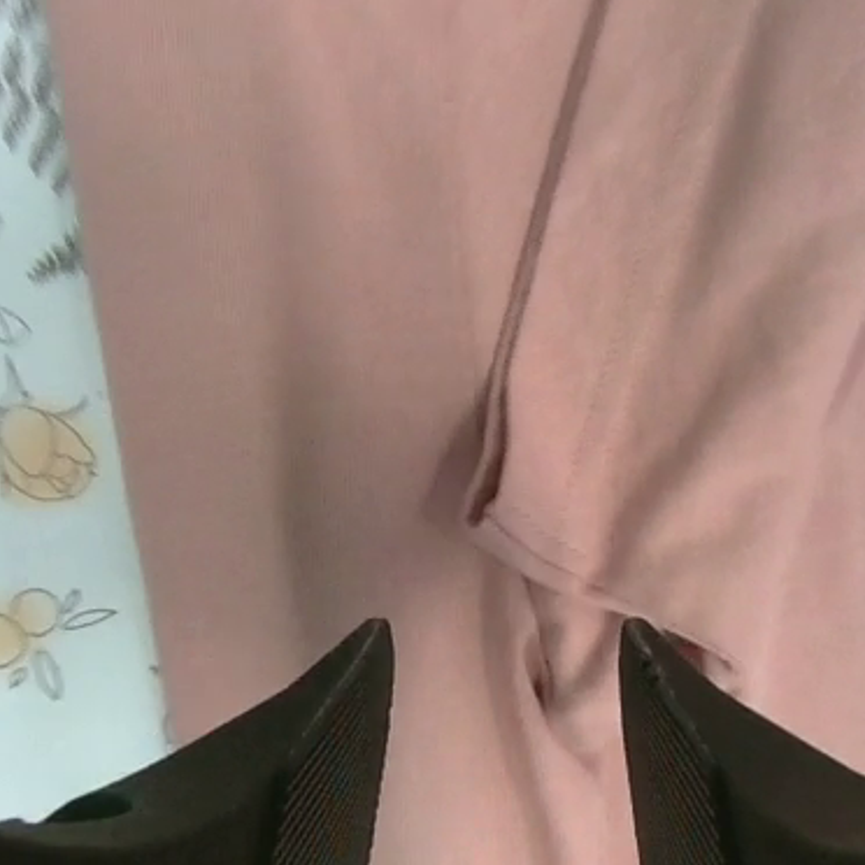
Project the fingertip-to-pink cloth at (554,296) vector onto the approach axis: how long is it? (Unit: cm) 7.0cm
In the left-right direction, how far is the pink cloth at (554,296) from the fingers? (Unit: cm) 0.9cm right
